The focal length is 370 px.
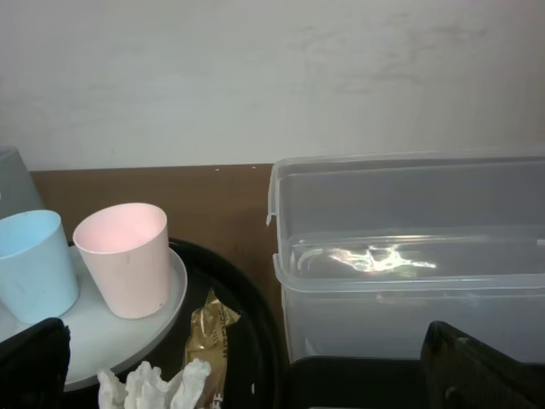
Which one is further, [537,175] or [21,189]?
[21,189]

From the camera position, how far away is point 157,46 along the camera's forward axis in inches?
21.62

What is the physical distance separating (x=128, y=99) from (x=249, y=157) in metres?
0.223

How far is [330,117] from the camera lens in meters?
0.594

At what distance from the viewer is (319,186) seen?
0.377m

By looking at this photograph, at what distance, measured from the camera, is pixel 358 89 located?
1.867 ft

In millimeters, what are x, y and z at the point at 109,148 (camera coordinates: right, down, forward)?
(-293, -101, 639)

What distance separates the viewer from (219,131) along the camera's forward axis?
613 mm

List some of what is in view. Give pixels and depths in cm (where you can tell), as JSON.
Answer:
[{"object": "tub", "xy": [441, 273]}, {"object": "cups", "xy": [125, 256], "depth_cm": 27.3}, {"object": "napkin", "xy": [150, 390], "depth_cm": 21.1}]

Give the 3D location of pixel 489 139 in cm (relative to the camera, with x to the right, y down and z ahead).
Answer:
(33.7, -10.2, 59.9)

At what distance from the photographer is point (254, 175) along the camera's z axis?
596 millimetres

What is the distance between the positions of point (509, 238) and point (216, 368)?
332 millimetres

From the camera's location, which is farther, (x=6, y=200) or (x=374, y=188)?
(x=6, y=200)

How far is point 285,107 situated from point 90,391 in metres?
0.464

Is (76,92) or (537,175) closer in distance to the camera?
(537,175)

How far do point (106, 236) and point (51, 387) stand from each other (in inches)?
9.86

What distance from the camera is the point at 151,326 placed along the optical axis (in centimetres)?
31.8

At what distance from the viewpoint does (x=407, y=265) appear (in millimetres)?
379
